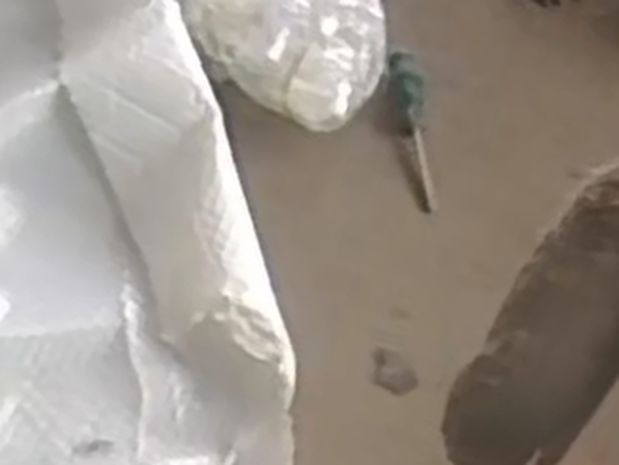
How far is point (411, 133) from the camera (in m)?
1.232
